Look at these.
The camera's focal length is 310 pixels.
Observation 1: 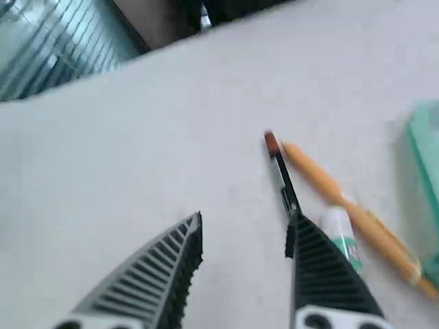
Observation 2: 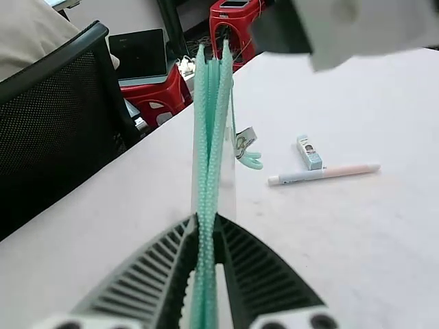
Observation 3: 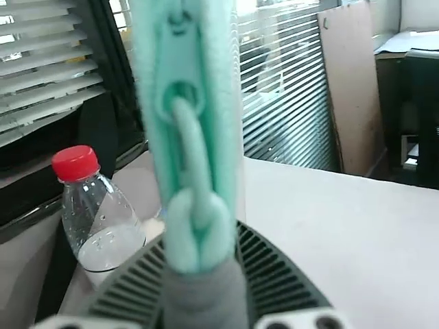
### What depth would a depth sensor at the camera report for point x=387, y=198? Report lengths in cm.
around 48.3 cm

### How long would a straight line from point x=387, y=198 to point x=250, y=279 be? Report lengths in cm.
around 46.1 cm

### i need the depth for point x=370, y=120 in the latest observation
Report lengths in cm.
around 135.6 cm

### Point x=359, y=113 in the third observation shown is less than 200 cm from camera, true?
yes

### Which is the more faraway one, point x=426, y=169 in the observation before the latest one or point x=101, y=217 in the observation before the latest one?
point x=101, y=217 in the observation before the latest one

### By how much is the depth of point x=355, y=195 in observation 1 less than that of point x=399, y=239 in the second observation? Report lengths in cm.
11.9 cm

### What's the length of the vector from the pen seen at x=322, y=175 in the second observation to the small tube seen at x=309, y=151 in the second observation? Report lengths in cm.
around 4.1 cm

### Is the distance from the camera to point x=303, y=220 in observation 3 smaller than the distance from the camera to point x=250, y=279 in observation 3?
no

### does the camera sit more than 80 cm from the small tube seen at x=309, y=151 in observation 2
no

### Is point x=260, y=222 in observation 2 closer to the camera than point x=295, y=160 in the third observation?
yes

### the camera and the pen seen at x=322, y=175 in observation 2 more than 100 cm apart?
no

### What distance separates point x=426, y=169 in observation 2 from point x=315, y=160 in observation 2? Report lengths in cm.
around 13.4 cm

